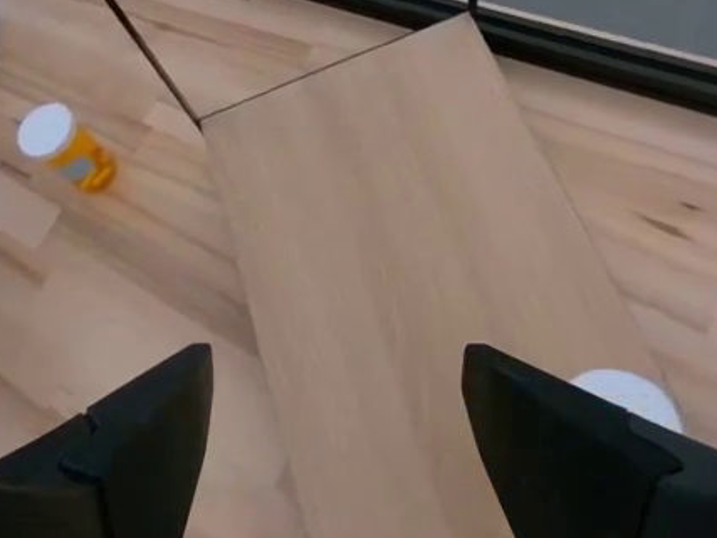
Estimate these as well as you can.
1. Is the gripper opening of 100 millimetres wide enough to fit around the white cap at 49,126?
A) Yes
B) No
A)
2. Taking the board at 418,253 as the fixed target, in which direction, right or left, must the white cap at 49,126 travel within the frame?
A) right
B) left
A)
3. With the white cap at 49,126 as the fixed target, is the board at 418,253 moved down or up in the image?
A) up
B) down
A)
